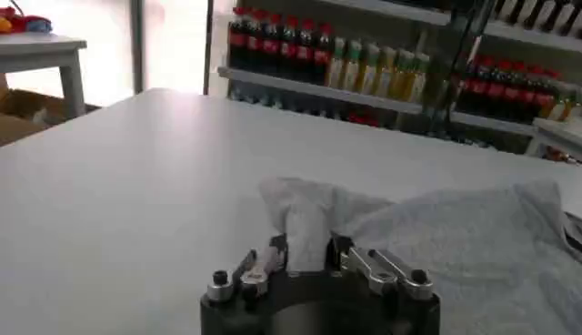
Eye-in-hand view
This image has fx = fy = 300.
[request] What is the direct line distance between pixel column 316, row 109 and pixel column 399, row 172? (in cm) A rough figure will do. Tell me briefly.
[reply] Looks like 114 cm.
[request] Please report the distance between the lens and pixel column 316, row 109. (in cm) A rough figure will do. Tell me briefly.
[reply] Estimated at 150 cm.
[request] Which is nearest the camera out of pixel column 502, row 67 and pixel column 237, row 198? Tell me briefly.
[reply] Pixel column 237, row 198 is closest.
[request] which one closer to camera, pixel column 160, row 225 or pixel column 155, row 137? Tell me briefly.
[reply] Pixel column 160, row 225 is nearer.
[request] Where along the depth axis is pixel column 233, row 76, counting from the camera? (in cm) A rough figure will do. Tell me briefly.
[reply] 127 cm, roughly.
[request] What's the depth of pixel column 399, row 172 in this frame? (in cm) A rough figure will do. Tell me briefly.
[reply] Depth: 40 cm.
